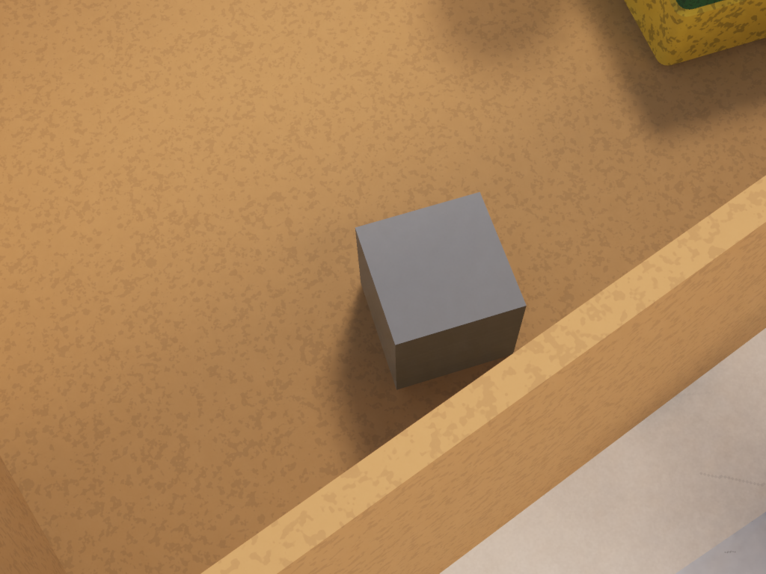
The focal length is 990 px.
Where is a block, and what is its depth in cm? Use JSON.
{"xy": [439, 289], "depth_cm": 23.5}
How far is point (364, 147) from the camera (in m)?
0.29
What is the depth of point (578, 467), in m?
0.25
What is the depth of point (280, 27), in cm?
31.0
